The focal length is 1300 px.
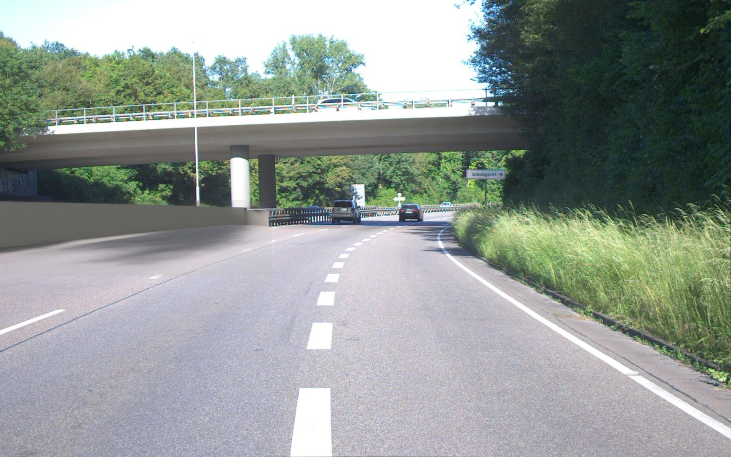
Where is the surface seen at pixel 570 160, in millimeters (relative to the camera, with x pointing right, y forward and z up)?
(9361, 58781, 2821)

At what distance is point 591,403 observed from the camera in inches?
397

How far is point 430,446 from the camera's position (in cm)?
830

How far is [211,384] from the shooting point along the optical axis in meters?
10.9

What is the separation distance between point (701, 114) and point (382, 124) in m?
51.6

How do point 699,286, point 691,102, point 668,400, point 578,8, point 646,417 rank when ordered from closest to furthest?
1. point 646,417
2. point 668,400
3. point 699,286
4. point 691,102
5. point 578,8

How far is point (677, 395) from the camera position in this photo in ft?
34.5

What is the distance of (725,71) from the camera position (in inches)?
941

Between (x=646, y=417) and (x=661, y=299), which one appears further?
(x=661, y=299)

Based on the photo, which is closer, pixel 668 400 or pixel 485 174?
pixel 668 400

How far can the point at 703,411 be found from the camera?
384 inches

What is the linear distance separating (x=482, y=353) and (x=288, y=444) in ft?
17.7

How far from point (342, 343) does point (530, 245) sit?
1354 cm

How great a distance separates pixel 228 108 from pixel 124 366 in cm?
6839

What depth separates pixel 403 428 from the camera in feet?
29.3

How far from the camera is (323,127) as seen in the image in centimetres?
7898

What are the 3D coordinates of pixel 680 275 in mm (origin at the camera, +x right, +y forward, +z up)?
(3803, 15646, -619)

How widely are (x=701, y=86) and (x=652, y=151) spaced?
19.5 ft

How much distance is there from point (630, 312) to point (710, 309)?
3.07 m

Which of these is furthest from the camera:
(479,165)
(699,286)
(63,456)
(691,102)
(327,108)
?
(327,108)

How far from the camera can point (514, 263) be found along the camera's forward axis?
31.1m

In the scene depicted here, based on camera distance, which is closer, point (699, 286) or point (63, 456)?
point (63, 456)

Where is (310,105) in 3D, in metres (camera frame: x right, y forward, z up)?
(-3.14, 78.19, 7.07)
